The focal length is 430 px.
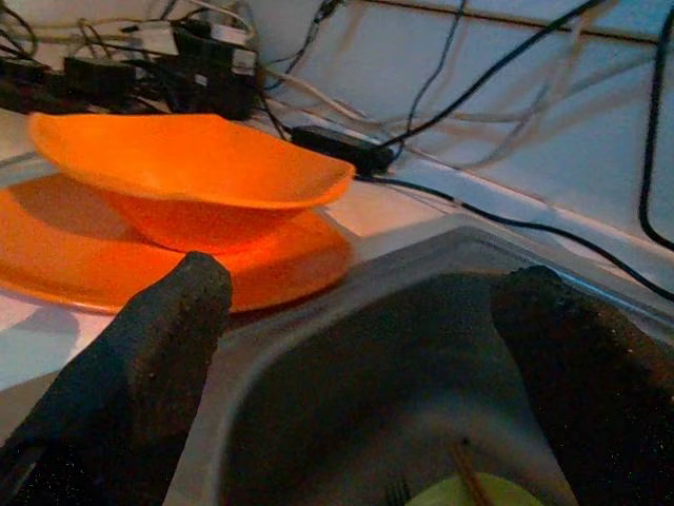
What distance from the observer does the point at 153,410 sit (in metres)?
0.064

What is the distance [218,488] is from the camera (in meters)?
0.142

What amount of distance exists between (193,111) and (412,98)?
0.938 ft

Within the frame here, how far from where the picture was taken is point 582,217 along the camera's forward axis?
1.375 ft

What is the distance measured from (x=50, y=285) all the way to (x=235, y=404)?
11.0 centimetres

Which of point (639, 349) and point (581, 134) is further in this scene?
point (581, 134)

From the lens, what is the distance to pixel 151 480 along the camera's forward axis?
6.5 centimetres

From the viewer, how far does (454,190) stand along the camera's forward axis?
49.5cm

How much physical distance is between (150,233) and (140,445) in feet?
0.682

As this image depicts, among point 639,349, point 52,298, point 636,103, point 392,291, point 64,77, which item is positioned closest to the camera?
point 639,349

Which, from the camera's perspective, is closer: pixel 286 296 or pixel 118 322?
pixel 118 322

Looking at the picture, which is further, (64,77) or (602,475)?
(64,77)

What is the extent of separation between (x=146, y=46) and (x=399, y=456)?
615 millimetres

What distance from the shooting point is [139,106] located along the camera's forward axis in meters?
0.489

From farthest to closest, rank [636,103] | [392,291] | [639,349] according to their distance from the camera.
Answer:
[636,103] > [392,291] > [639,349]

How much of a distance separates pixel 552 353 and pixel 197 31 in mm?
674

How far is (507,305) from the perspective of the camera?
0.094 m

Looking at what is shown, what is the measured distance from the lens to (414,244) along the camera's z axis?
0.363 m

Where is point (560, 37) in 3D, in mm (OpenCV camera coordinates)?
(207, -192, 376)

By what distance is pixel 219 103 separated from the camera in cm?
61.5

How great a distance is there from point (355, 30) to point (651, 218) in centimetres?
39.2

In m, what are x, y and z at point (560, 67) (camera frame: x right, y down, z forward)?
(0.212, -0.168, 0.386)

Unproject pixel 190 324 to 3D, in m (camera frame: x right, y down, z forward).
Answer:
(-0.026, 0.013, 0.075)
